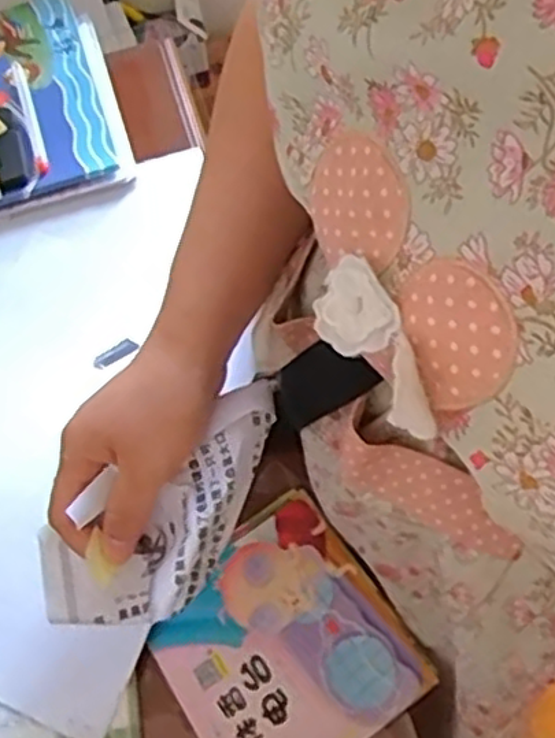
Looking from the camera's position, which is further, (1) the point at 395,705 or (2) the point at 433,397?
(1) the point at 395,705

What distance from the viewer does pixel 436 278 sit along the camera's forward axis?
247 millimetres

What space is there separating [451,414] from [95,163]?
0.45 meters

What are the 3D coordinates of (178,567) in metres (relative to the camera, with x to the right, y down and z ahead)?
(-0.048, 0.093, 0.392)

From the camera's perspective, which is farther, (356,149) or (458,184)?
(356,149)

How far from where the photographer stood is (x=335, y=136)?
0.27 metres

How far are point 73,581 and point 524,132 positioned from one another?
0.32 m

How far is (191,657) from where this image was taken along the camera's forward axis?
1.619 ft

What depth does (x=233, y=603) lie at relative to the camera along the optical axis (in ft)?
1.66

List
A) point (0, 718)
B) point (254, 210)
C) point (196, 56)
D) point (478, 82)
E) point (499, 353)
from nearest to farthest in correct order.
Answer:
point (478, 82), point (499, 353), point (254, 210), point (0, 718), point (196, 56)

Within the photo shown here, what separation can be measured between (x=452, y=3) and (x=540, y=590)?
0.27 meters

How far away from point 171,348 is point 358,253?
14.8 cm

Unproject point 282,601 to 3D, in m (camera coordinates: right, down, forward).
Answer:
(0.002, 0.139, 0.505)

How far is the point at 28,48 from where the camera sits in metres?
0.67

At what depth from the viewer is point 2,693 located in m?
0.48

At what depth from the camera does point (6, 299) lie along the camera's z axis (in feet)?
1.98

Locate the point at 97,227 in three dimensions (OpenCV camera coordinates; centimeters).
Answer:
(-14.5, -11.4, 62.0)

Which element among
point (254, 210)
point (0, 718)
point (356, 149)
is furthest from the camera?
point (0, 718)

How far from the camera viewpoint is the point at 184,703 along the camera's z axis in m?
0.49

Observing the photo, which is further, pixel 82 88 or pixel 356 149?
pixel 82 88

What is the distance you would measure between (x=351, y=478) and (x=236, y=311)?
10.0 cm

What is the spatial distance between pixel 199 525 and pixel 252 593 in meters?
0.13

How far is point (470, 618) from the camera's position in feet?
1.31
